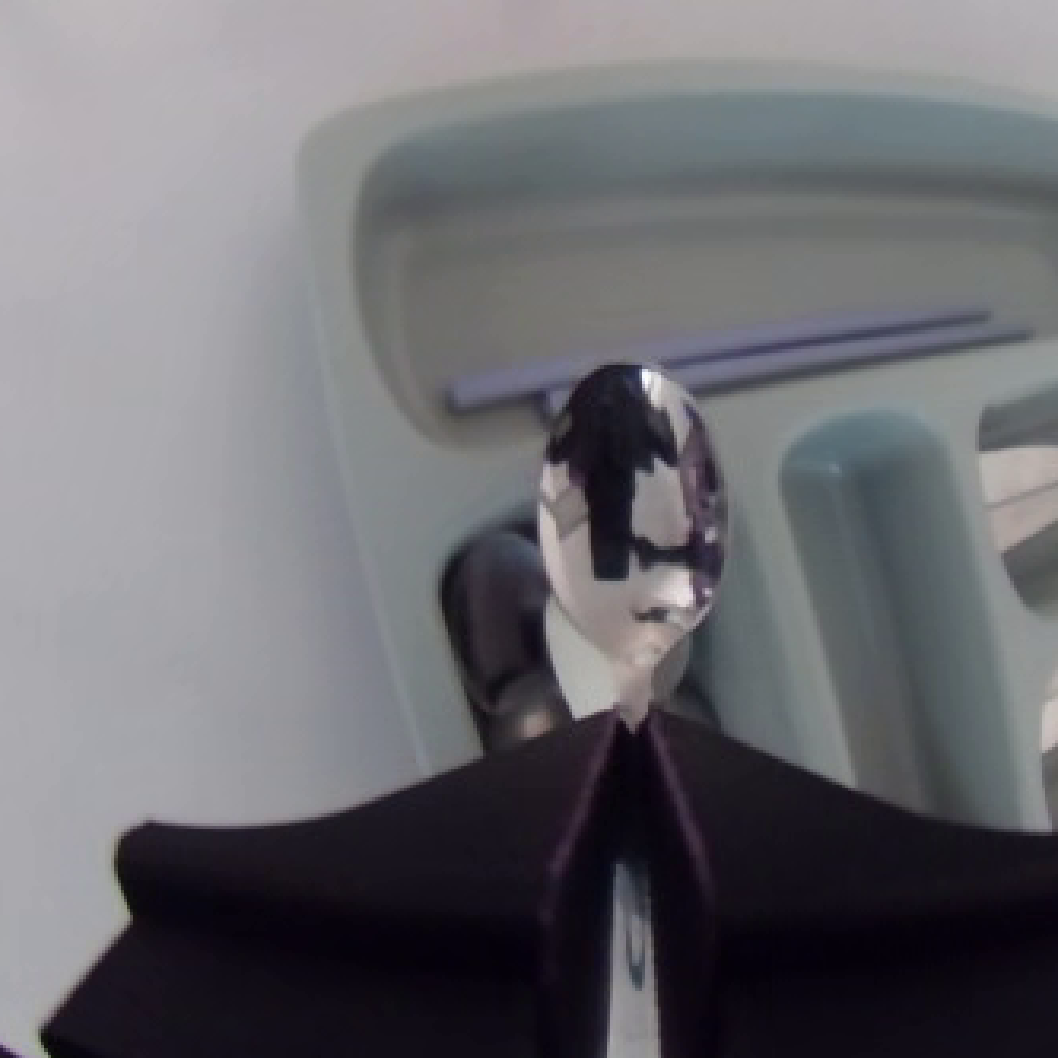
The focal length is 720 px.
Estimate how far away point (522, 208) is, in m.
0.164
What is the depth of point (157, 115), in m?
0.141
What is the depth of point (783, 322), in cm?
18.9
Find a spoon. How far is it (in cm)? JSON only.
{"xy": [630, 494], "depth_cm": 9.0}
